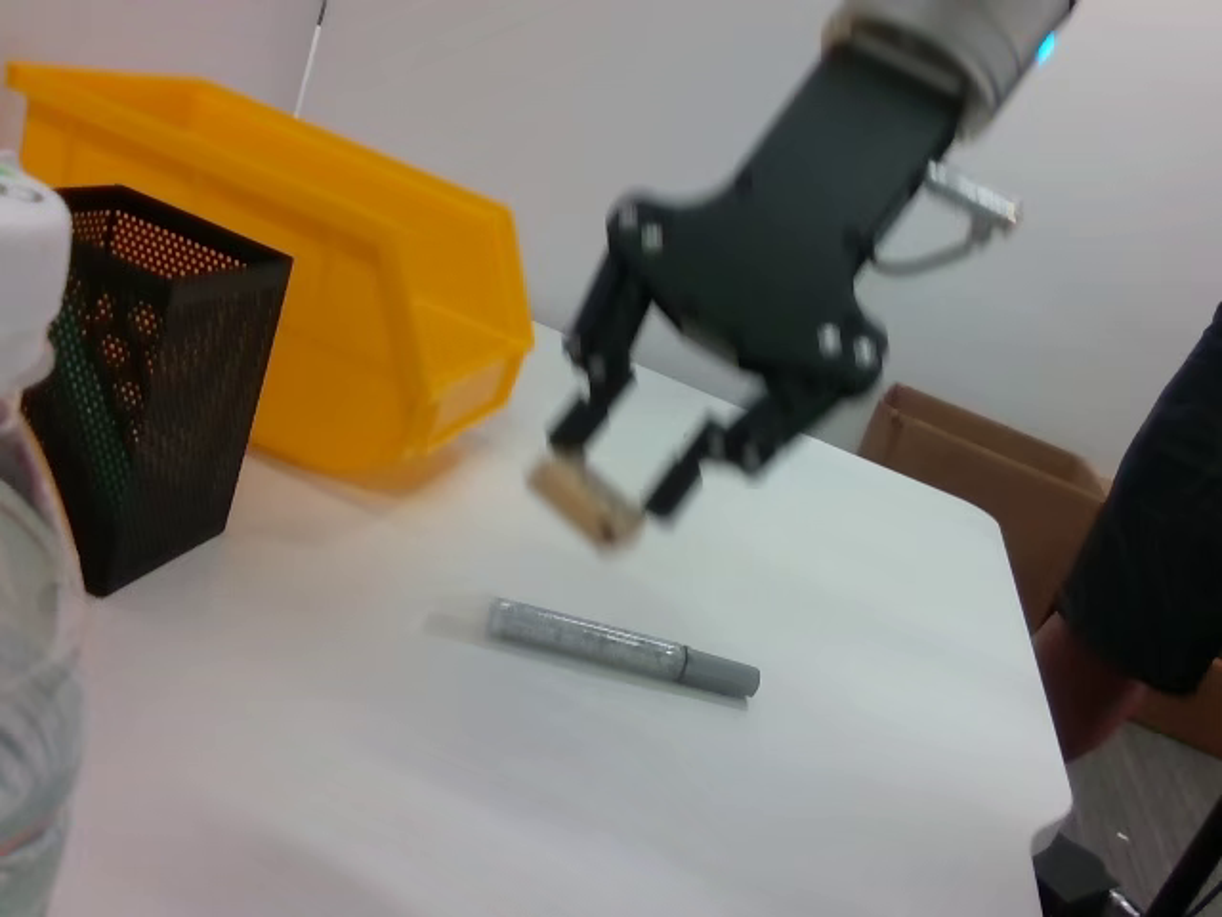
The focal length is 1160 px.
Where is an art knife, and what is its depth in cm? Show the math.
Pixel: (623, 646)
Opposite edges: (487, 615), (759, 686)
Size in the image = √((759 − 487)² + (686 − 615)²) = 281 px
Physical size ≈ 10.8 cm
Distance = focal length × physical size / size in the image = 1160 × 10.8 / 281 = 44.6 cm
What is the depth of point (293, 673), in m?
0.371
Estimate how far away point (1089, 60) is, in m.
2.292
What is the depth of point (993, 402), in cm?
255.3
